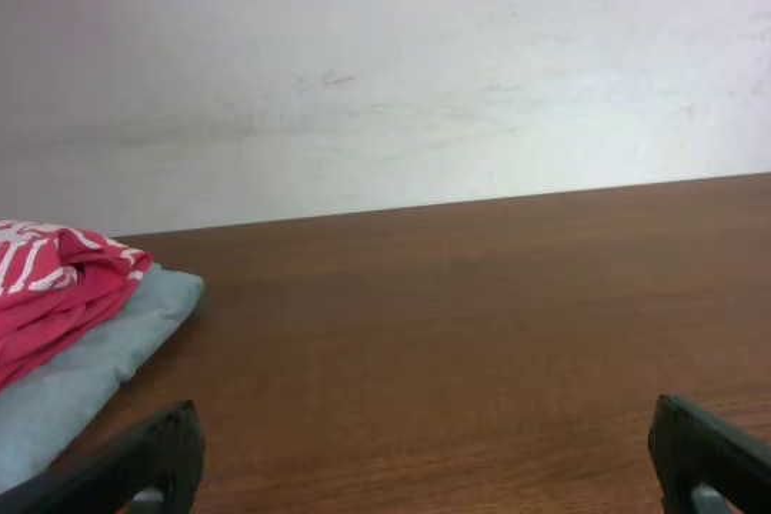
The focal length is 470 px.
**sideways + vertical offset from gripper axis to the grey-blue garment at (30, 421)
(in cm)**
24.6 cm to the left, 14.2 cm down

